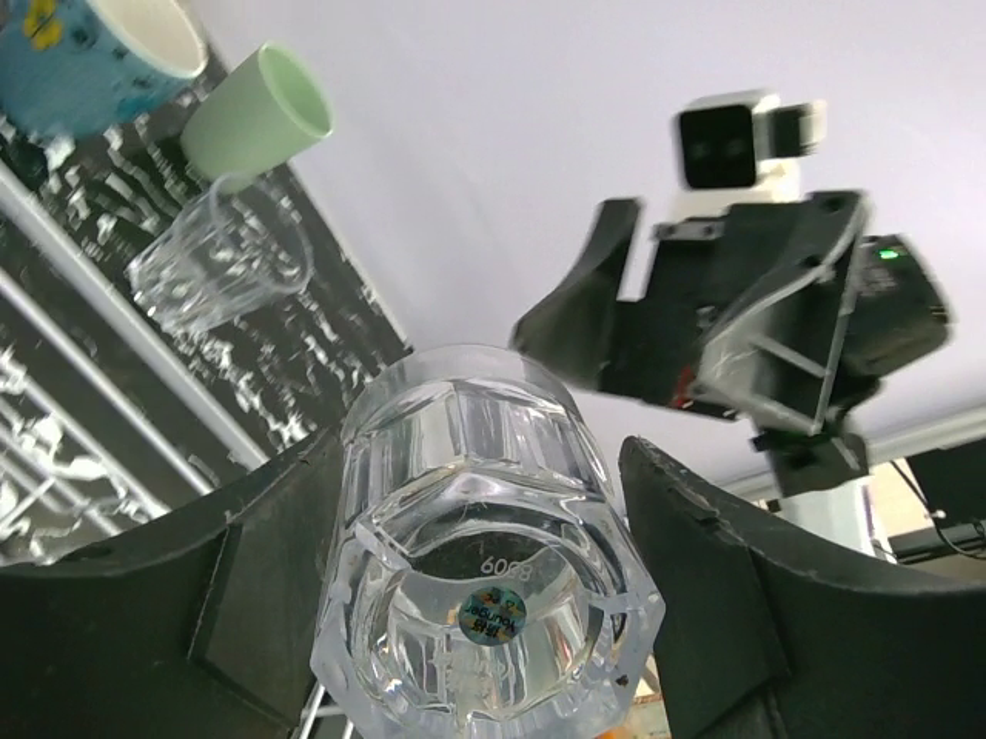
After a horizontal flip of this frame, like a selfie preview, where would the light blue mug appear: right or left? right
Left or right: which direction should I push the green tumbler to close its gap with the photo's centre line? right
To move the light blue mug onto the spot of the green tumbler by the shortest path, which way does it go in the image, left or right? right
